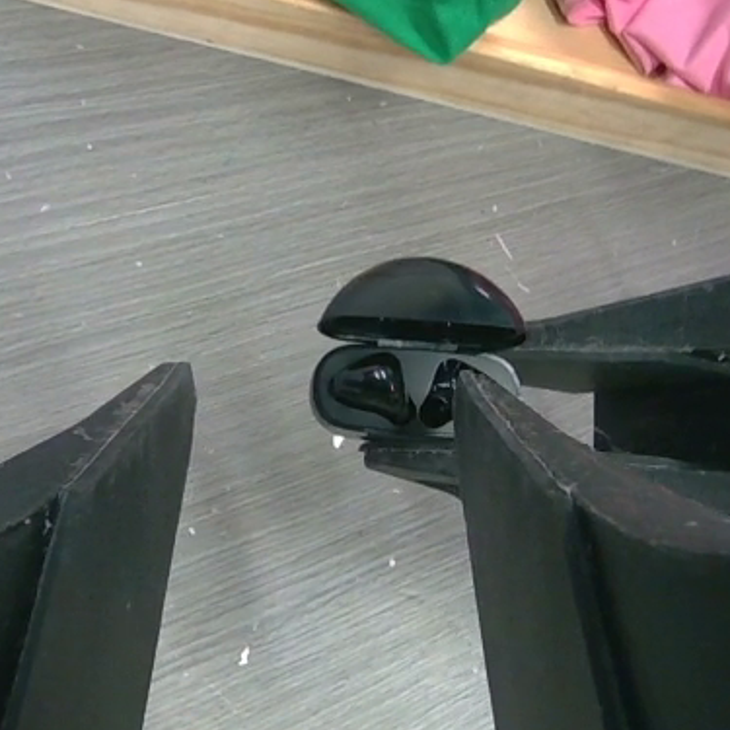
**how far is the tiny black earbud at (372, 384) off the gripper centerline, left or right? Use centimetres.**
right: 1.1

